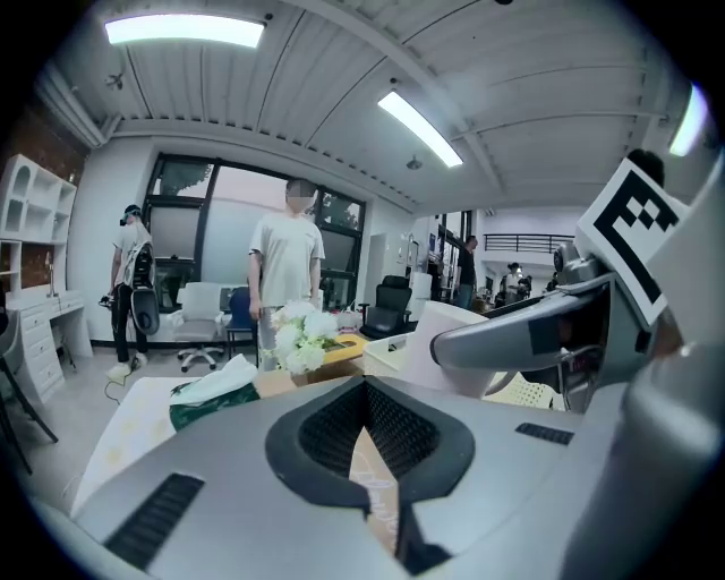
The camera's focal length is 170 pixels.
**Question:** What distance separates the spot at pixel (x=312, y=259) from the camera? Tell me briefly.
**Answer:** Around 1.23 m.

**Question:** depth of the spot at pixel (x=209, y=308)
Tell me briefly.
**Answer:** 1.60 m from the camera.

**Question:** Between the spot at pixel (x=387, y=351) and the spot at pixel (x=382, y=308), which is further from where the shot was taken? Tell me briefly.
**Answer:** The spot at pixel (x=382, y=308), it's more distant.

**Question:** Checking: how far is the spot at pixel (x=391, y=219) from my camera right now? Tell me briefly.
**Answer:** Around 3.27 m.

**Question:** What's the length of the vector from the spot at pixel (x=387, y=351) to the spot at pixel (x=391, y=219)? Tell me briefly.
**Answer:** That's roughly 3.35 m.

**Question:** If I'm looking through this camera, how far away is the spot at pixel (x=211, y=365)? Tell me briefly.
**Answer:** Roughly 1.37 m.

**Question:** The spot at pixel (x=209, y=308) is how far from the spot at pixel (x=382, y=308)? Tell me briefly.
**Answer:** Roughly 2.12 m.

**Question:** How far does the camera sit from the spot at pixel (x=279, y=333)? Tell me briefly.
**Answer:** Roughly 0.31 m.

